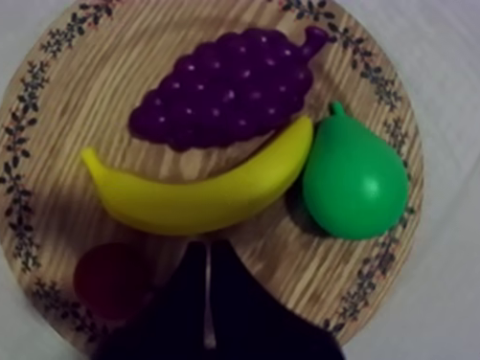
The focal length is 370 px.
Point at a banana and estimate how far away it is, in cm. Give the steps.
Position in the image: (165, 209)
Endpoints: (100, 197), (302, 167)
Size in the image = √((302 − 100)² + (197 − 167)²) = 204 px
True size ≈ 13.9 cm
Distance = focal length × true size / size in the image = 370 × 13.9 / 204 = 25.2 cm
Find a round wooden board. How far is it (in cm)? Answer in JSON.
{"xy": [93, 65], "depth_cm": 27.3}
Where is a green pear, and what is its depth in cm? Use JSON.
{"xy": [354, 176], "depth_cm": 21.3}
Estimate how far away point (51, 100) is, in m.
0.271
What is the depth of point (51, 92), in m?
0.271
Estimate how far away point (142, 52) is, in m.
0.274
